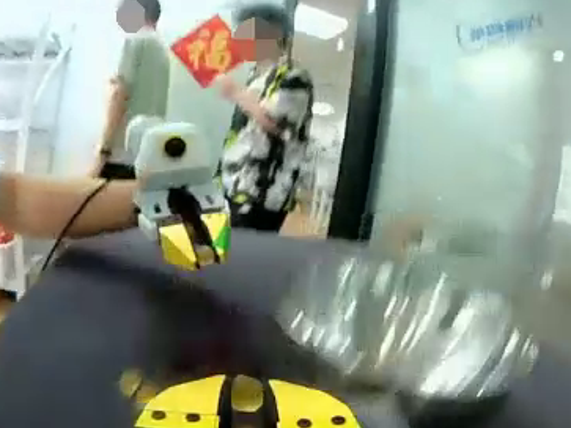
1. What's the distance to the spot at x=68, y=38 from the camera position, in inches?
About 61.4 in.
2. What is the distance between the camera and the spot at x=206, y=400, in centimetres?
About 8.3 cm.
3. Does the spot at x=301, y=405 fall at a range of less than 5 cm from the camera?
No.
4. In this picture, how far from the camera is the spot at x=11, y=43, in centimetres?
About 133.6 cm.
